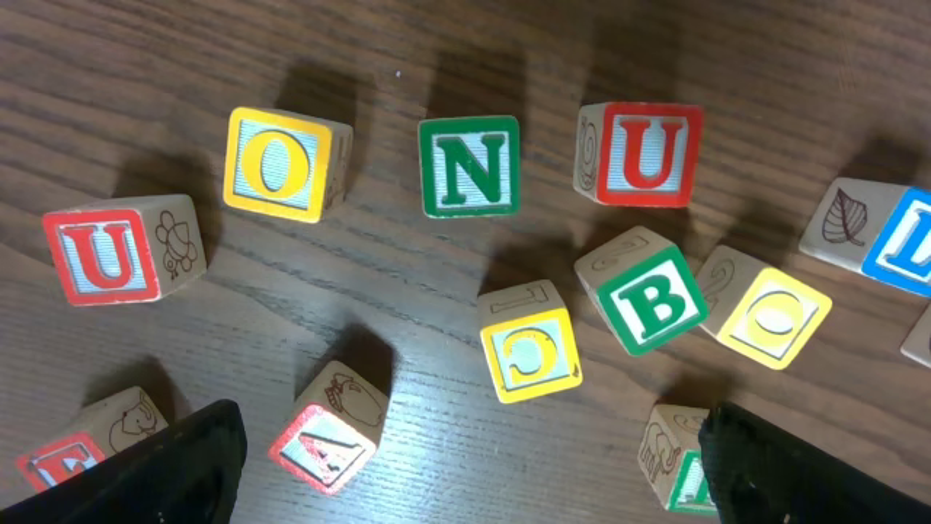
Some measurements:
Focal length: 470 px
Operator: is the yellow cube at (288, 147) right of your jaws? Write 1 for yes and 0 for no.
Robot: 0
Operator: The yellow cube at (288, 147) is the target. Which way does the green-lettered block at (470, 146) have to move in the image to reach it, right or left?
Robot: Left
Operator: Based on the image, should the gripper go left or right to retreat from the red-lettered cube at (637, 143)?
Robot: Left
Operator: Should the gripper move down or up in the image to stay away from the yellow cube at (288, 147)?
Robot: Down
Operator: Would the fingertips go beyond being level with the green-lettered block at (470, 146) if the gripper moved 4 cm the way it points? Write 1 for yes and 0 for no.
Robot: 0
